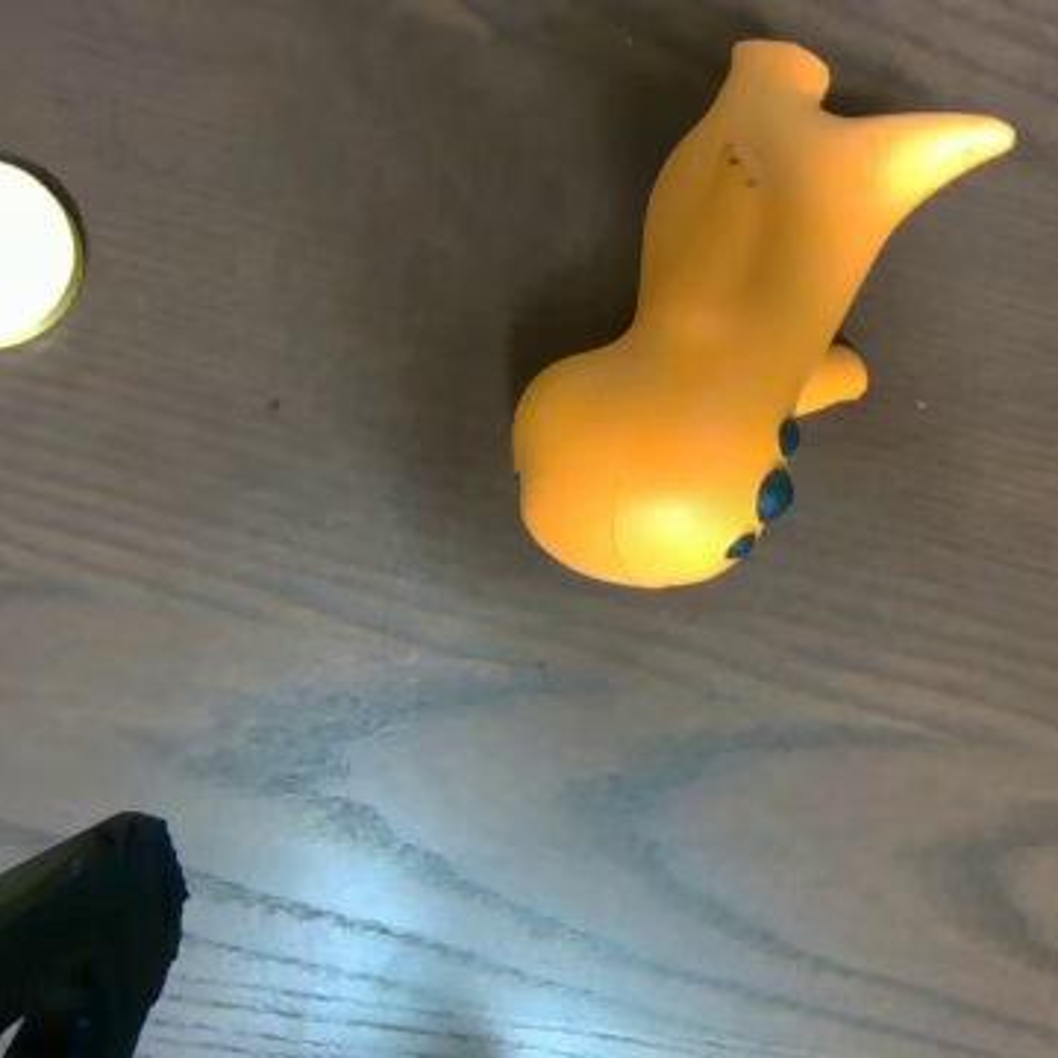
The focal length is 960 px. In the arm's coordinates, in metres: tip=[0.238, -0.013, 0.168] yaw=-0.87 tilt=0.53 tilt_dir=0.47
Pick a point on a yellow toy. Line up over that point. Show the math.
Yellow toy: pixel (656, 421)
Going straight down, the gripper lands at: (528, 686)
Error right in the image: about 0.026 m
Error up in the image: about 0.066 m
Image right, in the arm's axes = (cos(yaw), sin(yaw)) = (cos(-0.87), sin(-0.87)) = (0.645, -0.764)
Image up, in the arm's axes = (-sin(yaw), cos(yaw)) = (0.764, 0.645)
Move = error right * image right + error up * image up = 0.026 * (0.645, -0.764) + 0.066 * (0.764, 0.645) = (0.067, 0.023) m
New position = tip + move = (0.238, -0.013) + (0.067, 0.023) = (0.305, 0.010) m
Distance to move = sqrt(0.067^2 + 0.023^2) = 0.071 m
Lined up before the move (within 0.02 m)? 0.071 >= 0.02, so no
